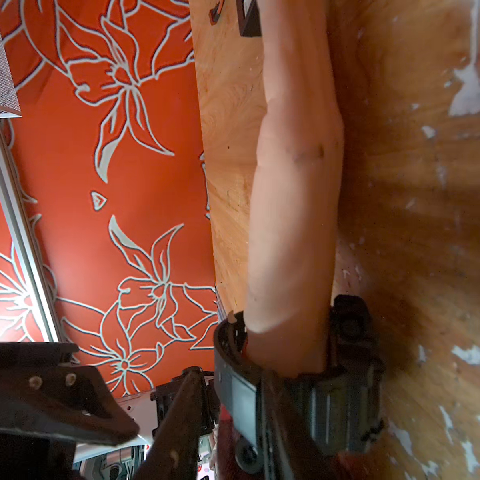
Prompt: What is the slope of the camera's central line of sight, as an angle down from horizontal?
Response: 13°

